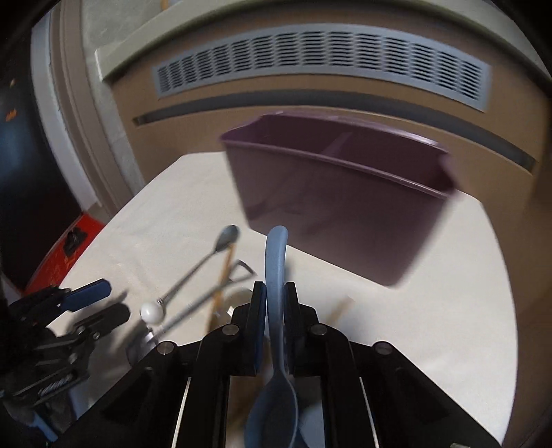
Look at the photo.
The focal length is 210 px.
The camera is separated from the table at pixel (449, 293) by 15cm.
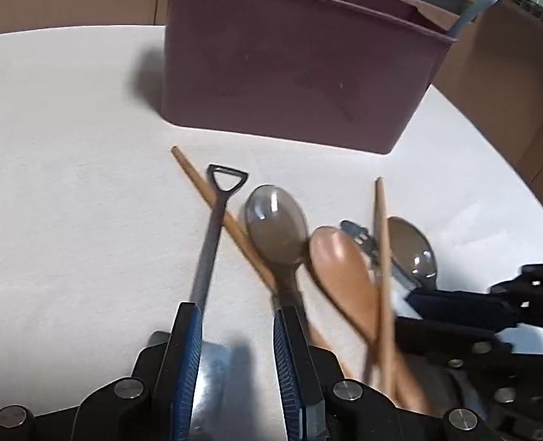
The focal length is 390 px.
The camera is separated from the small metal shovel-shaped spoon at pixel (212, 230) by 19cm.
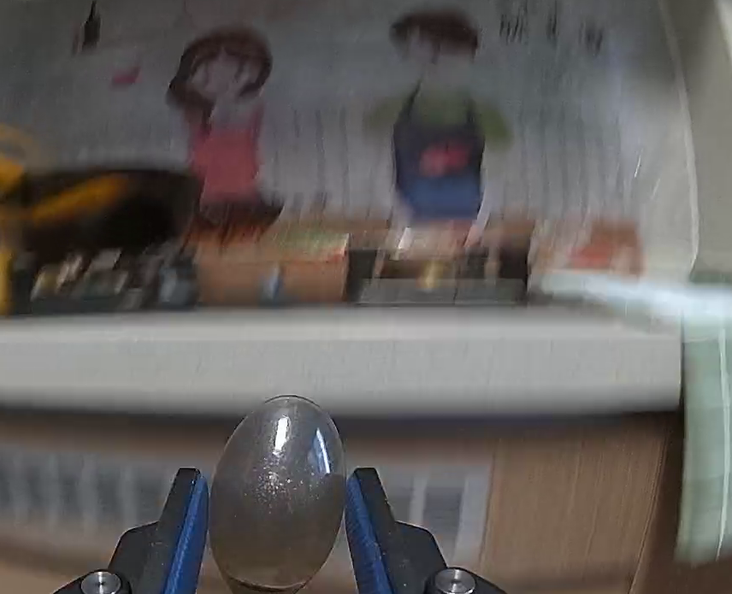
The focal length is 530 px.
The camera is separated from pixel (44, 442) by 36cm.
